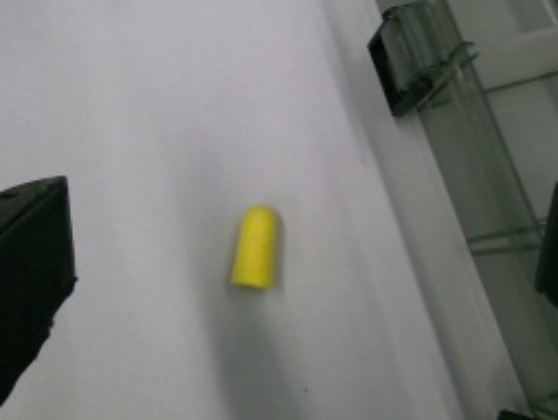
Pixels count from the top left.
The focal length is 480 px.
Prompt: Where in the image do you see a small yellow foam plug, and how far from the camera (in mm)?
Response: (255, 247), 141 mm

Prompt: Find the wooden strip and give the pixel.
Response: wooden strip not visible

